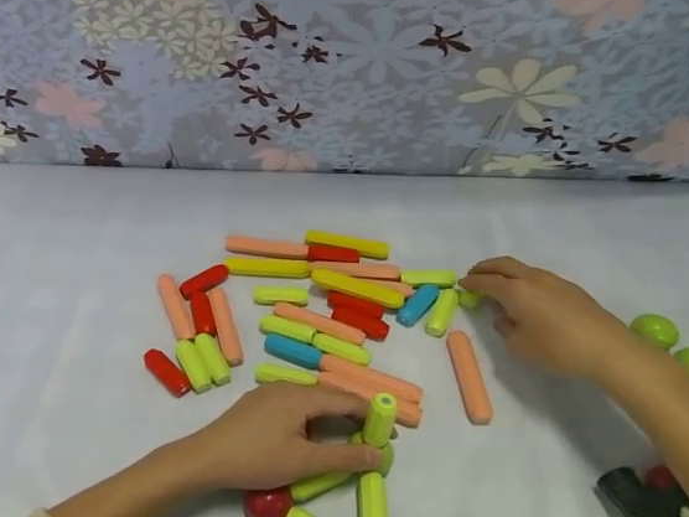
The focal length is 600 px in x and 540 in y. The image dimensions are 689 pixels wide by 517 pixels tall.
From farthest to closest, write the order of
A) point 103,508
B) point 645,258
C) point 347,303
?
point 645,258
point 347,303
point 103,508

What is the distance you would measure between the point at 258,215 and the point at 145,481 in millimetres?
365

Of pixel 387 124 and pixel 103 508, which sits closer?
pixel 103 508

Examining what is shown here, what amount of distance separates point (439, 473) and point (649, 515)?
0.431 ft

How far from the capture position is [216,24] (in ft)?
1.632

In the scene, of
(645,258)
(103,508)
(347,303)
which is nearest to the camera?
(103,508)

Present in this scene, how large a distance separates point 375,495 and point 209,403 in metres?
0.155

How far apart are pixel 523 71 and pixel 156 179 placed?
0.436 m

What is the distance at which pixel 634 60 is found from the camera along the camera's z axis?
1.775ft

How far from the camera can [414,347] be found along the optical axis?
1.854ft

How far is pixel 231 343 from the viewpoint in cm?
54.4

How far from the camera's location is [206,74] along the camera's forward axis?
0.563 m

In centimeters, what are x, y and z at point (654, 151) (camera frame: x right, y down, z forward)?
(30.3, -12.2, 65.6)

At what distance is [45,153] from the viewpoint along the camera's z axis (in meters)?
0.696

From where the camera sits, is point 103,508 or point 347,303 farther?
point 347,303

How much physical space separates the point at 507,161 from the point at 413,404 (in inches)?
12.85

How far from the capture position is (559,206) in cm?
71.4

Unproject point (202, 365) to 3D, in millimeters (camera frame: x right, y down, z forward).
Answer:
(-125, 104, 525)

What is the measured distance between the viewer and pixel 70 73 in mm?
562

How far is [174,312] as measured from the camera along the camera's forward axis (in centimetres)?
56.4

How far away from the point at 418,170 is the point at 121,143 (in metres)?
0.358

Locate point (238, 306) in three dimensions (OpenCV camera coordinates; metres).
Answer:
(-0.101, 0.051, 0.571)
